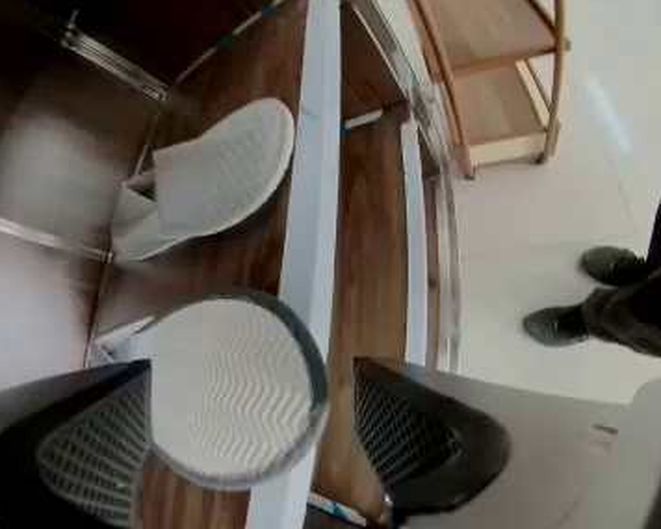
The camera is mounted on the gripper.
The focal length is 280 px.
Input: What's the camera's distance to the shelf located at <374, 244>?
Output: About 466 millimeters
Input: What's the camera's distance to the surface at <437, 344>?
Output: About 668 millimeters
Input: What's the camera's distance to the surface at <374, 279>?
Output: About 455 millimeters
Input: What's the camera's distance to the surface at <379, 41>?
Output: About 351 millimeters
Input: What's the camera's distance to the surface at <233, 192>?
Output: About 181 millimeters
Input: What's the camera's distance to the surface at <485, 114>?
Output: About 638 millimeters
